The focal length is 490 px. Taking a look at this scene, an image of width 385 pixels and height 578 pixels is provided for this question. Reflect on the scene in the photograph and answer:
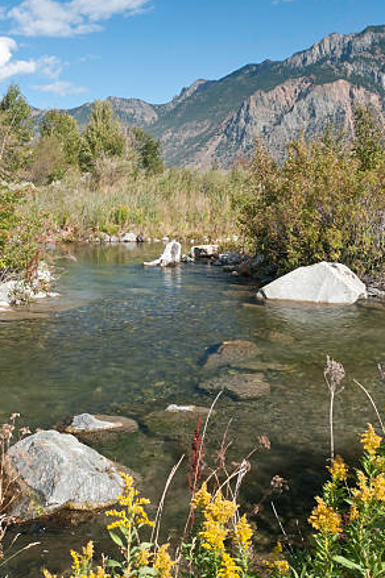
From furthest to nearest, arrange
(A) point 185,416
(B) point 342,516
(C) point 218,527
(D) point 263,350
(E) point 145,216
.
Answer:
1. (E) point 145,216
2. (D) point 263,350
3. (A) point 185,416
4. (B) point 342,516
5. (C) point 218,527

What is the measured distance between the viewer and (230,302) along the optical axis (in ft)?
39.4

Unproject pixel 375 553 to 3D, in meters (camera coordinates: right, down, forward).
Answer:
(0.72, 1.05, 2.03)

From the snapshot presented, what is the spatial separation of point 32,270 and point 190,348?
16.8ft

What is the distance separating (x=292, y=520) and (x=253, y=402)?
7.59 ft

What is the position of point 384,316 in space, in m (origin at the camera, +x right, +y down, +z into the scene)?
(4.01, 0.57, 10.50)

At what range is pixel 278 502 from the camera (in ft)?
13.4

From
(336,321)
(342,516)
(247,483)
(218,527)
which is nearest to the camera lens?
(218,527)

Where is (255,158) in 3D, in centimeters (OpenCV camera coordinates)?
(202, -423, 1578)

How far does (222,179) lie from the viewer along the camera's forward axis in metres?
36.0

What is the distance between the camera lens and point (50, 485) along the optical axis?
12.8 ft

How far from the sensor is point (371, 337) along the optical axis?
8887 mm

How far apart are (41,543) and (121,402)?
259cm

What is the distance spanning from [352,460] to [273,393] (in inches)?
69.2

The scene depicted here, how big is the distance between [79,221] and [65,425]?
21.7 m

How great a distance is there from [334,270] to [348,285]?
0.50m

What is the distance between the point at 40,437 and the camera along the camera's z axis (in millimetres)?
4254

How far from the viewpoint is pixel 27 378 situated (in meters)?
6.61

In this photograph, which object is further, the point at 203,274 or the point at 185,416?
the point at 203,274

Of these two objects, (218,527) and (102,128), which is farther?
(102,128)

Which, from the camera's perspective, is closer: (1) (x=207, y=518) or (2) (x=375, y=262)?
(1) (x=207, y=518)

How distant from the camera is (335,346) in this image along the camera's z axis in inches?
327

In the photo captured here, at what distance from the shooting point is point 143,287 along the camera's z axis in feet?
44.5
